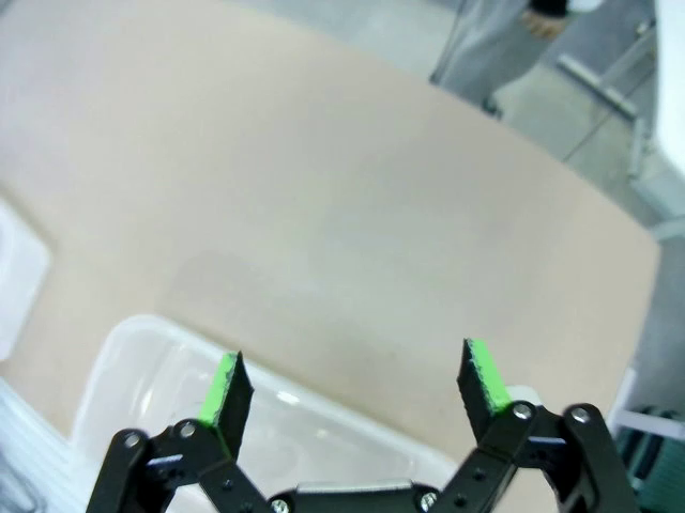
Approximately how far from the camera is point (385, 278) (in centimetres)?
39.5

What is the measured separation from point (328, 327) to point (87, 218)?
12.09 inches

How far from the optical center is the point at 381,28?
139.4 centimetres

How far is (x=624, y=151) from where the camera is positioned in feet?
4.994

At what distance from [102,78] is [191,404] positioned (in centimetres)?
43.2

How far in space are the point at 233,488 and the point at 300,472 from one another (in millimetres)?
332

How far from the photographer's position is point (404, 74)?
0.430m

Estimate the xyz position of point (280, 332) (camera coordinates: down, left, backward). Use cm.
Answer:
(6.8, 6.2, -38.1)

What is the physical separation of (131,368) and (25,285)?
18.8cm

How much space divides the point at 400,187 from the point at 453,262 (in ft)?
0.320

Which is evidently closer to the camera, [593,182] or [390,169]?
[390,169]

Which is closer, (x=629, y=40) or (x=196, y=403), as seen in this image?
(x=196, y=403)

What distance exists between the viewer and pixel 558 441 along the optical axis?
8.6cm

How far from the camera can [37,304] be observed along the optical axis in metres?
0.367

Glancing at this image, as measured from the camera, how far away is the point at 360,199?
0.404 meters

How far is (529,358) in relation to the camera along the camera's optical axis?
392 millimetres

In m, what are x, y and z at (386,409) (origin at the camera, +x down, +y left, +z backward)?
(0.148, -0.045, -0.377)

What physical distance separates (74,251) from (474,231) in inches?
18.05

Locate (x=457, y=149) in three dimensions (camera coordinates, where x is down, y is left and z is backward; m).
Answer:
(-0.133, -0.131, -0.420)

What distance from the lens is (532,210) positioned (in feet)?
1.366

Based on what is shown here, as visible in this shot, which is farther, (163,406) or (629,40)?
(629,40)
